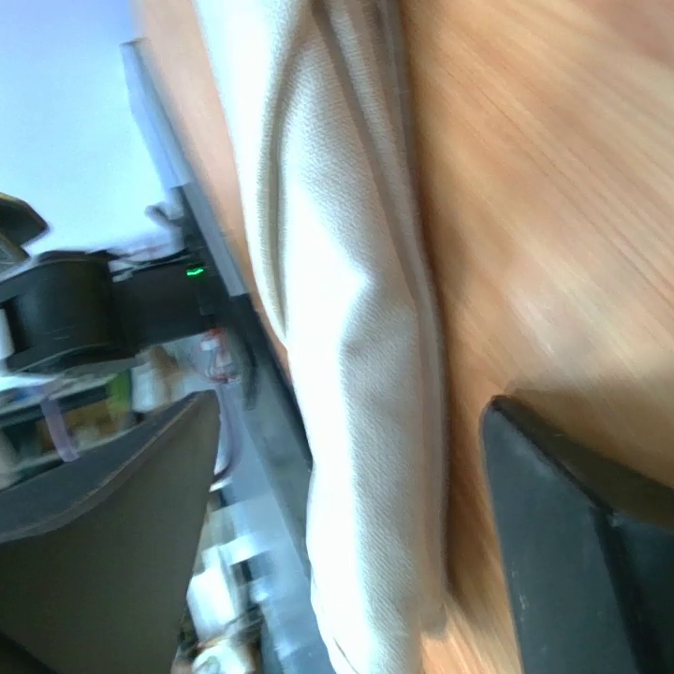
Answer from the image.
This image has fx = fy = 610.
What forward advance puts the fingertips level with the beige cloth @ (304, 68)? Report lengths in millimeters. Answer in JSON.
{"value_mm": 59}
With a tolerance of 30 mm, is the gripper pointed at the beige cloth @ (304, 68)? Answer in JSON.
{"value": false}
